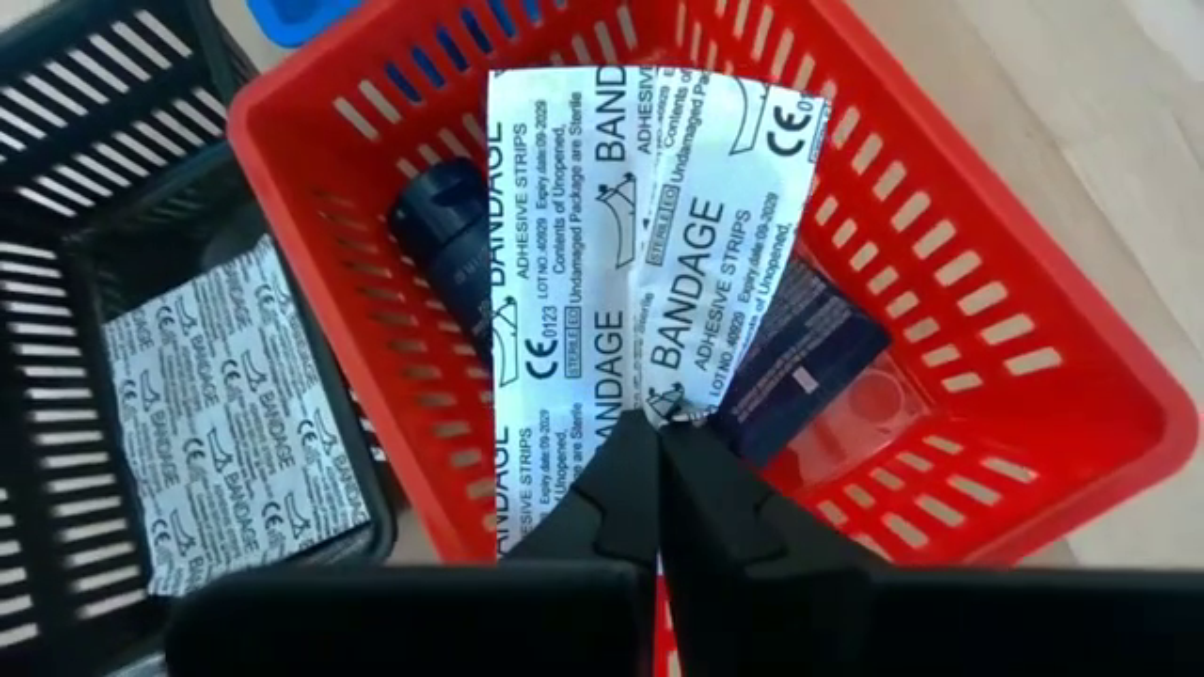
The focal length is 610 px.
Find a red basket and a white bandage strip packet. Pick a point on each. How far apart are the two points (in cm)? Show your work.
Red basket: at (1050, 425), depth ≈ 10.8 cm
White bandage strip packet: at (653, 158), depth ≈ 9.6 cm
Gap in the image plane ≈ 8.4 cm
Depth gap = 10.8 - 9.6 = 1.2 cm
Distance = √(gap in the image plane² + depth gap²) = √(8.4² + 1.2²) = 8.5 cm
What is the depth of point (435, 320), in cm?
14.7
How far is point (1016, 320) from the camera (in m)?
0.108
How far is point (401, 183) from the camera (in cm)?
16.1
